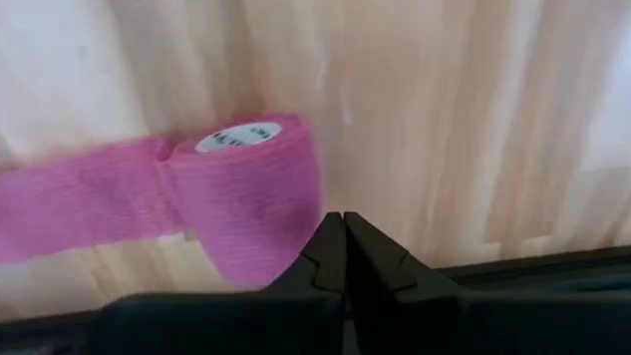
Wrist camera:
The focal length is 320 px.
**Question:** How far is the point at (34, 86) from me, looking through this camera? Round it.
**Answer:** 0.13 m

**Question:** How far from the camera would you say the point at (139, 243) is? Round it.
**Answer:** 0.17 m

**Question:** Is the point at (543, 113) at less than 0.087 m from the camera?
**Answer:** Nope

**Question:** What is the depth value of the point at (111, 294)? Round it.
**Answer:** 0.18 m

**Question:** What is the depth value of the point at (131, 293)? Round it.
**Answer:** 0.18 m

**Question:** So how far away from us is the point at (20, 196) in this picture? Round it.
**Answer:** 0.15 m

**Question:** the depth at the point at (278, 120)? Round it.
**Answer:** 0.13 m

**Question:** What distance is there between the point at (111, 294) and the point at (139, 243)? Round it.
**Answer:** 0.04 m

